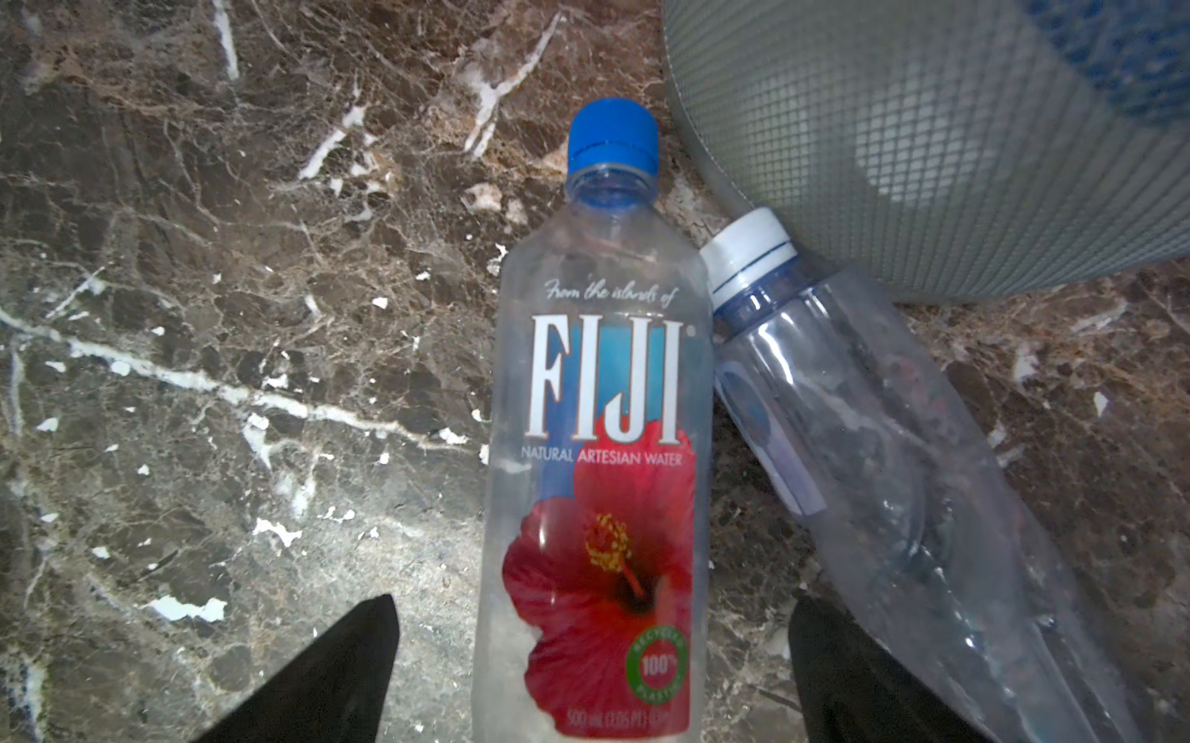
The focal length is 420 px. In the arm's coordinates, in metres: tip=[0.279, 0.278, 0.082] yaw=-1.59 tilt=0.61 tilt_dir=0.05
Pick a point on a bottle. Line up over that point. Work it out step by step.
Bottle: at (592, 584)
Spot straight below the gripper: (585, 620)
Error right in the image ≈ 0.002 m
Error up in the image ≈ 0.008 m
Image right, in the arm's axes = (cos(yaw), sin(yaw)) = (cos(-1.59), sin(-1.59)) = (-0.019, -1.000)
Image up, in the arm's axes = (-sin(yaw), cos(yaw)) = (1.000, -0.019)
Move = error right · image right + error up · image up = 0.002 · (-0.019, -1.000) + 0.008 · (1.000, -0.019) = (0.008, -0.002) m
New position = tip + move = (0.279, 0.278) + (0.008, -0.002) = (0.287, 0.276) m
Distance to move = √(0.008² + (-0.002)²) = 0.008 m
Lined up before the move (within 0.02 m)? 0.008 < 0.02, so yes
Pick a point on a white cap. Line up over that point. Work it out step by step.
White cap: at (750, 249)
Spot straight below the gripper: (585, 620)
Error right in the image ≈ 0.049 m
Error up in the image ≈ 0.092 m
Image right, in the arm's axes = (cos(yaw), sin(yaw)) = (cos(-1.59), sin(-1.59)) = (-0.019, -1.000)
Image up, in the arm's axes = (-sin(yaw), cos(yaw)) = (1.000, -0.019)
Move = error right · image right + error up · image up = 0.049 · (-0.019, -1.000) + 0.092 · (1.000, -0.019) = (0.091, -0.051) m
New position = tip + move = (0.279, 0.278) + (0.091, -0.051) = (0.370, 0.227) m
Distance to move = √(0.091² + (-0.051)²) = 0.104 m
Lined up before the move (within 0.02 m)? 0.104 ≥ 0.02, so no
